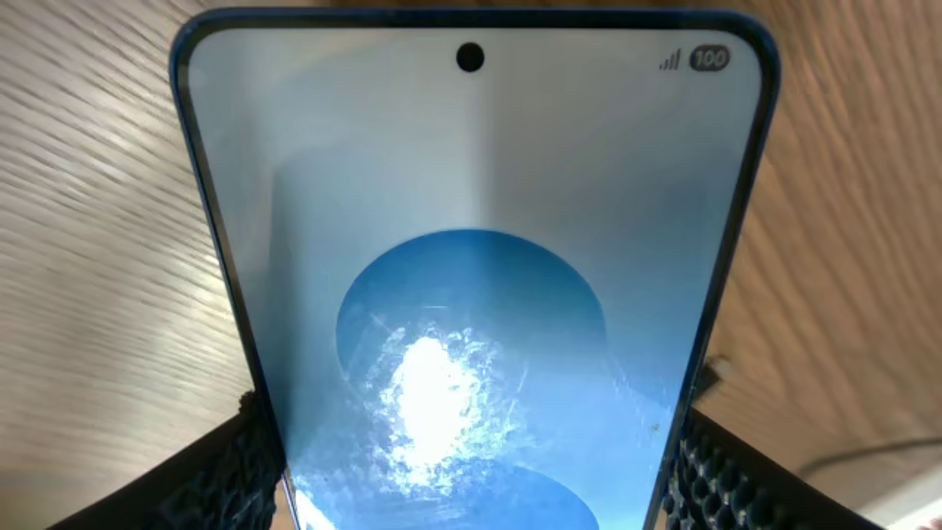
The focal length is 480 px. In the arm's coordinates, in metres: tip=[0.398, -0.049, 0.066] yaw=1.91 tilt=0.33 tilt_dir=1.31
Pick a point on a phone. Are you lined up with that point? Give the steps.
Phone: pixel (476, 168)
Spot straight below the gripper: (469, 434)
Gap right in the picture ~ 0.002 m
Gap up in the picture ~ 0.056 m
Picture right, in the arm's axes = (cos(yaw), sin(yaw)) = (cos(1.91), sin(1.91)) = (-0.333, 0.943)
Picture up, in the arm's axes = (-sin(yaw), cos(yaw)) = (-0.943, -0.333)
Move = gap right * picture right + gap up * picture up = 0.002 * (-0.333, 0.943) + 0.056 * (-0.943, -0.333) = (-0.053, -0.017) m
New position = tip + move = (0.398, -0.049) + (-0.053, -0.017) = (0.345, -0.066) m
Distance to move = sqrt((-0.053)**2 + (-0.017)**2) = 0.056 m
Lined up (within 0.02 m)? 0.056 >= 0.02, so no
